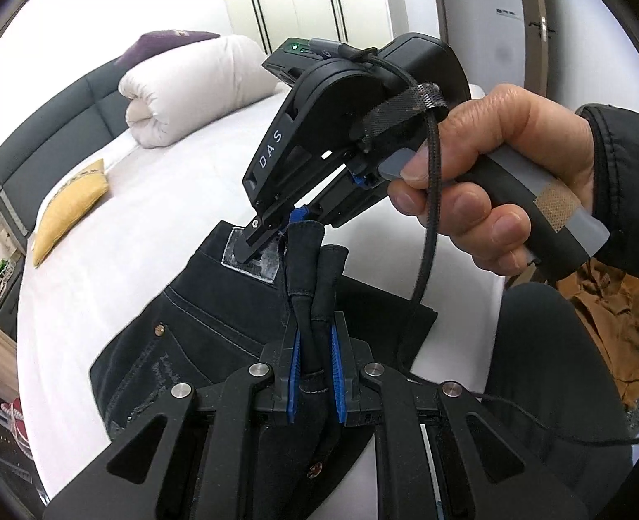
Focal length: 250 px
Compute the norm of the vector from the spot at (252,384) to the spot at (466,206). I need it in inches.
4.0
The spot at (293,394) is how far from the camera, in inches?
2.9
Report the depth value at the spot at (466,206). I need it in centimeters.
8.8
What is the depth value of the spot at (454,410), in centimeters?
5.7
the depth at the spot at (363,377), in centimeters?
7.7
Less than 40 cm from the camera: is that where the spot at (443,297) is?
Yes.
